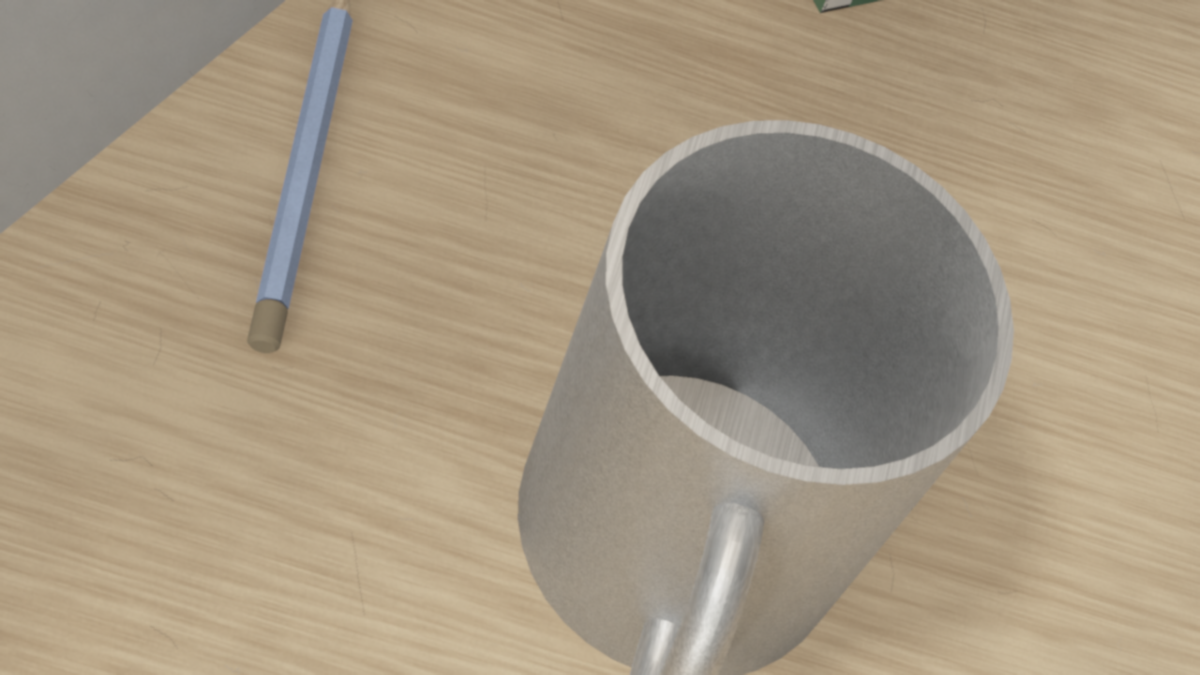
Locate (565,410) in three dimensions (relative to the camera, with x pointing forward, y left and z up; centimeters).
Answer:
(37.0, 0.7, -1.5)

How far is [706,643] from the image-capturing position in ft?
1.064

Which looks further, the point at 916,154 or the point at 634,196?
the point at 916,154

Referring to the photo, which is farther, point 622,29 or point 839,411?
point 622,29

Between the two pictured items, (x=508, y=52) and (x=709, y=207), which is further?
(x=508, y=52)

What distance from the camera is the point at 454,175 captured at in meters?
0.468

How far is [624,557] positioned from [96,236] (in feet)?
0.524

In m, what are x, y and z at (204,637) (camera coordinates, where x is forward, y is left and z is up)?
(0.396, 0.086, -0.065)

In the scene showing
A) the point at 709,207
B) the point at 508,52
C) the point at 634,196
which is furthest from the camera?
the point at 508,52

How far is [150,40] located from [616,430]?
17.0cm

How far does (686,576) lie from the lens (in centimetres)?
36.5

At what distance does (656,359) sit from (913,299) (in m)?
0.078

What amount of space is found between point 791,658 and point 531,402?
0.087m

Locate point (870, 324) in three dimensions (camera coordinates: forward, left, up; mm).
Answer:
(398, -59, 3)

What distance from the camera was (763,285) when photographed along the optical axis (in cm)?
40.8

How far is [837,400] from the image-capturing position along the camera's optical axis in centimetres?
42.3

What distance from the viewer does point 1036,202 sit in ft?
1.646

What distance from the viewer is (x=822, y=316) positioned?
409mm

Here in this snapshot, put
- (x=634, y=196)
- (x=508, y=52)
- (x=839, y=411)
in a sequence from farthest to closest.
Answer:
(x=508, y=52) > (x=839, y=411) > (x=634, y=196)

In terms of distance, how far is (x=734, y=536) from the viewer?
32.9 centimetres

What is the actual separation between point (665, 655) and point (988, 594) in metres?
0.098

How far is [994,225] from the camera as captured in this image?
495 millimetres

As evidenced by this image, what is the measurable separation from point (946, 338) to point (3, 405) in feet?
0.693
